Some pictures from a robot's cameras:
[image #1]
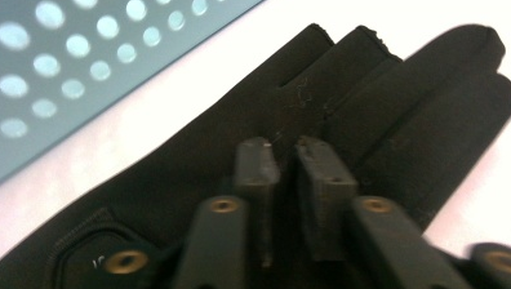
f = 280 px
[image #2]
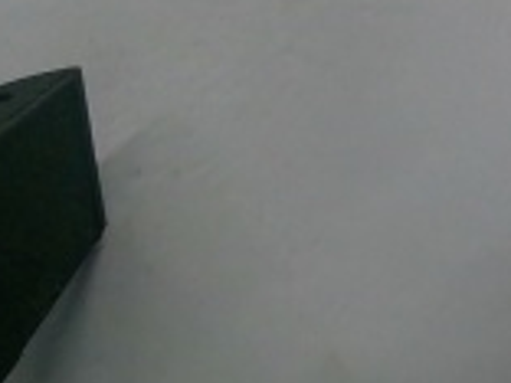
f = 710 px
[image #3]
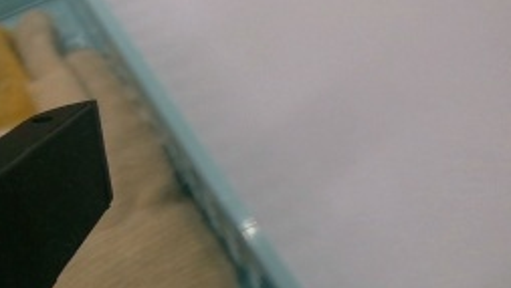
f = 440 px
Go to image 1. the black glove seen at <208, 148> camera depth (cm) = 10.9
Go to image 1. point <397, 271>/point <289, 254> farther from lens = point <289, 254>
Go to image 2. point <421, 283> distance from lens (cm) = 9.5
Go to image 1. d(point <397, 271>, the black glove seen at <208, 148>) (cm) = 7.7
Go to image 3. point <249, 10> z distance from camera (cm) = 27.6
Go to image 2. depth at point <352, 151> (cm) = 10.2
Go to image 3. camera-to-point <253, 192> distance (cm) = 22.5
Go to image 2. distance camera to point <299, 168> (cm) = 10.3
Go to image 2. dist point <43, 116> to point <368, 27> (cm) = 5.1
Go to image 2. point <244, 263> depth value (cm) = 10.0
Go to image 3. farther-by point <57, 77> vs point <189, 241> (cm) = 3.2
